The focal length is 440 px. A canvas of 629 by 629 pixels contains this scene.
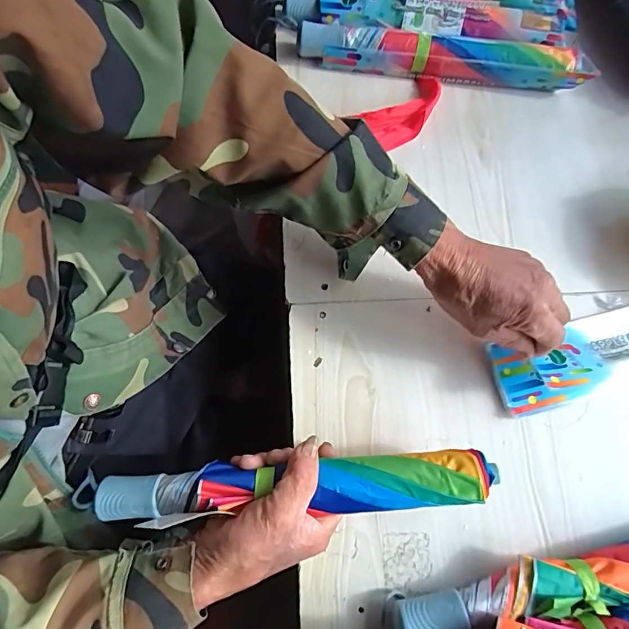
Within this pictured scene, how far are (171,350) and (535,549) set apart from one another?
0.426 m

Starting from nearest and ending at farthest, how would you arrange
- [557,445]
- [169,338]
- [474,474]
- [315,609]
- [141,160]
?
[141,160] → [474,474] → [315,609] → [557,445] → [169,338]

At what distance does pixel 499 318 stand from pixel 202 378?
39.1 cm

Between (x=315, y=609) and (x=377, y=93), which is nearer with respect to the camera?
(x=315, y=609)

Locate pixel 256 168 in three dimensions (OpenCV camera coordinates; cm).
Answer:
(-4.5, -11.4, 34.4)

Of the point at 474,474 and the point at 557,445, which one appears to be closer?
the point at 474,474

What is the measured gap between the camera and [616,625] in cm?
36.8

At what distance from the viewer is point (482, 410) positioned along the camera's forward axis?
17.85 inches

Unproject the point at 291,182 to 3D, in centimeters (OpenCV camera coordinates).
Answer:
(-1.8, -10.5, 34.9)

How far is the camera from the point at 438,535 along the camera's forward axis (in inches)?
16.42

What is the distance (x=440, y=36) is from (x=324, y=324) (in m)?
0.389

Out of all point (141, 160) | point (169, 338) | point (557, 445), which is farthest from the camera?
point (169, 338)

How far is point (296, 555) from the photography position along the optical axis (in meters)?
0.362

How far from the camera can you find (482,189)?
1.757ft

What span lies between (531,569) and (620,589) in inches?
2.90

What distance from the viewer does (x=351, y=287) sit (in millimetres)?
480

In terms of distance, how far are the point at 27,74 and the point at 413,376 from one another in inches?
15.51

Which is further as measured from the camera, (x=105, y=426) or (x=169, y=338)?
(x=169, y=338)

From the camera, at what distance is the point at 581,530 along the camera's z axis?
1.393 ft

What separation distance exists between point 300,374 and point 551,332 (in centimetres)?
23.6

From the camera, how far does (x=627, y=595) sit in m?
0.377

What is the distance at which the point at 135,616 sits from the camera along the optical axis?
0.335 meters

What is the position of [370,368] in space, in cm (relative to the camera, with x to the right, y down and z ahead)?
(5.9, 5.7, 46.3)
